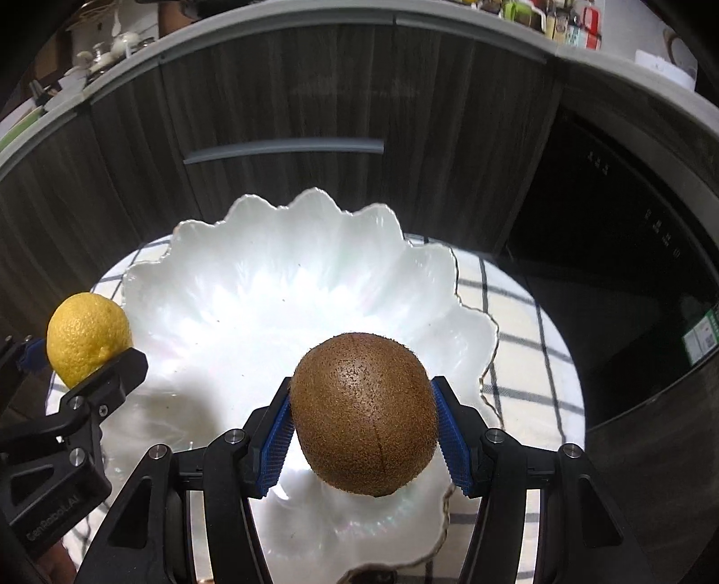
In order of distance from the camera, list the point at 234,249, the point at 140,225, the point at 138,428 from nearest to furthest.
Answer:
the point at 138,428, the point at 234,249, the point at 140,225

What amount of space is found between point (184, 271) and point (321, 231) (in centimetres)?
12.9

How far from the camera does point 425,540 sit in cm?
8.3

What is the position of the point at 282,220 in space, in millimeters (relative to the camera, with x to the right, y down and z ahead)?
(-68, -64, 235)

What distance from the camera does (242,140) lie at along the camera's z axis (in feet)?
2.026

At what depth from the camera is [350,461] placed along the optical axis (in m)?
0.074

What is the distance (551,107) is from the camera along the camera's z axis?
43.8 cm

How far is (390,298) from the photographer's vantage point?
0.215m

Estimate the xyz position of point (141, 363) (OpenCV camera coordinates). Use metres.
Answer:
(-0.105, 0.032, 0.100)

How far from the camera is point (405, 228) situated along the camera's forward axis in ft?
2.702

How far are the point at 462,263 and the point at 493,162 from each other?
51.7 centimetres

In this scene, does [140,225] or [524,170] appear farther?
[140,225]

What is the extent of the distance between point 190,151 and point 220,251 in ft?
2.175

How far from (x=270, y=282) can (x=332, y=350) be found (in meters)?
0.165

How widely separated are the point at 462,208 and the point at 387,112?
35.2cm

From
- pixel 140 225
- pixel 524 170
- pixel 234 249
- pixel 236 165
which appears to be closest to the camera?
pixel 234 249

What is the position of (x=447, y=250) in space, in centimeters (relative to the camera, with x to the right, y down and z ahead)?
(6.0, -2.9, 18.2)

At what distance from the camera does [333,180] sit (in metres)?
0.713

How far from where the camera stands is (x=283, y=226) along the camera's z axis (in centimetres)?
23.6

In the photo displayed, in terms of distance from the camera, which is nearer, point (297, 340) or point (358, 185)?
point (297, 340)

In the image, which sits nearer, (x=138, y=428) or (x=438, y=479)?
(x=438, y=479)

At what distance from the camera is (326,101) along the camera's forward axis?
0.540m

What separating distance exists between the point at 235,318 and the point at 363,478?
18.9cm
